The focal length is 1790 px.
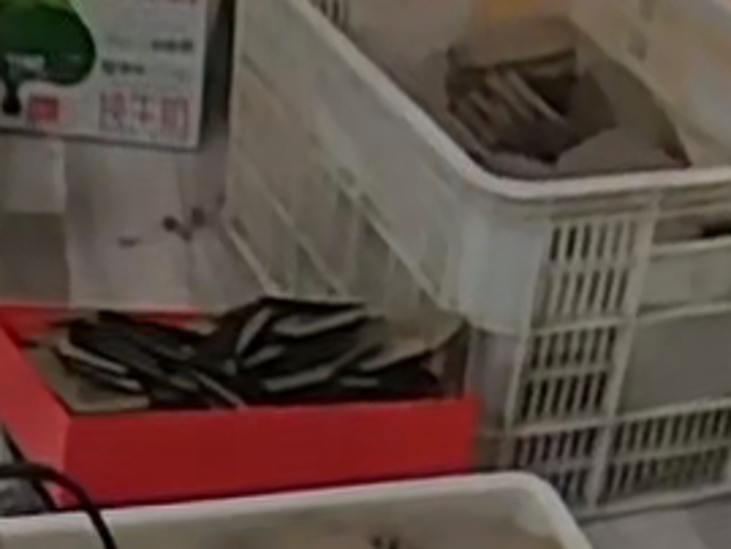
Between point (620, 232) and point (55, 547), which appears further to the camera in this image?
point (620, 232)

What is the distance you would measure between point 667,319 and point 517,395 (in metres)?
0.144

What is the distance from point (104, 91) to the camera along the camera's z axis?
2025mm

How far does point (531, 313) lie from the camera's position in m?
1.418

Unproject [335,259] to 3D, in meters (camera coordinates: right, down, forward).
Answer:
(-0.027, -0.013, 1.600)

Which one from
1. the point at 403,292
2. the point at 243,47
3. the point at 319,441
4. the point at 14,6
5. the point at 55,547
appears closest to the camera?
the point at 55,547

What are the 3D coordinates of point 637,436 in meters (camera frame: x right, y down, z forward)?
(0.227, 0.136, 1.531)

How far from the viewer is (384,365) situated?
4.420 ft

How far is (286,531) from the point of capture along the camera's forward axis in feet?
3.881

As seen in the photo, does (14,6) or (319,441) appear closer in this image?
(319,441)

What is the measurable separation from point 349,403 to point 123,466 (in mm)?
199

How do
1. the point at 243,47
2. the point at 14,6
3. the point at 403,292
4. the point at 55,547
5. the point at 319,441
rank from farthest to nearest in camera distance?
the point at 14,6, the point at 243,47, the point at 403,292, the point at 319,441, the point at 55,547

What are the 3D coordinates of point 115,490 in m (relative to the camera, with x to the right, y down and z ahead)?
(-0.168, 0.146, 1.198)

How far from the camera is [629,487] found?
154.9 cm

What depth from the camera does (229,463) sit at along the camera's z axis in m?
1.259

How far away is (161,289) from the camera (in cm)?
195.1

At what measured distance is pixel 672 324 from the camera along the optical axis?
4.910 feet

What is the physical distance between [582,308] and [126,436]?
1.330 feet

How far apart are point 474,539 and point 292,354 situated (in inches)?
8.00

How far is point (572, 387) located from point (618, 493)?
0.131m

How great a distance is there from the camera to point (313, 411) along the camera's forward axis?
1.325 meters

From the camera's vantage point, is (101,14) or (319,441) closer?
(319,441)

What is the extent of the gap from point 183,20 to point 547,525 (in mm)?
921
